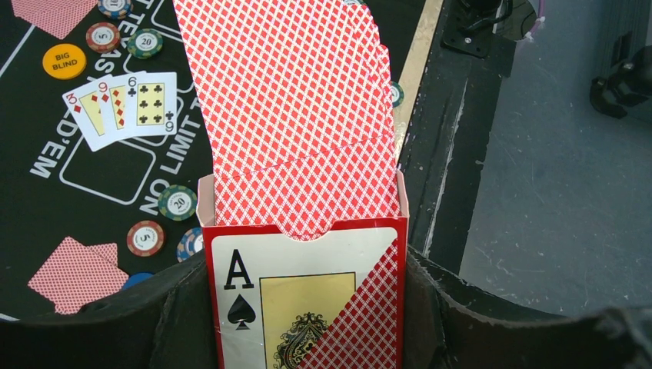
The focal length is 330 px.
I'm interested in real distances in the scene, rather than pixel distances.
[request] What's the straight distance from point <404, 110> over to point <421, 198>?
[reply] Approximately 12.6cm
[request] Judging by depth only, is point <421, 198> nearer to the viewer than point <440, 274>? (Y/N)
[reply] N
[request] Find the real distance, not the image one, between point <447, 228> and point <84, 76>.
[reply] Approximately 50.4cm
[request] Point <84, 76>: more than 24cm from the lens or not? (Y/N)
[reply] Y
[request] Is distance camera to point <84, 171> smaller than 30cm? (Y/N)
[reply] N
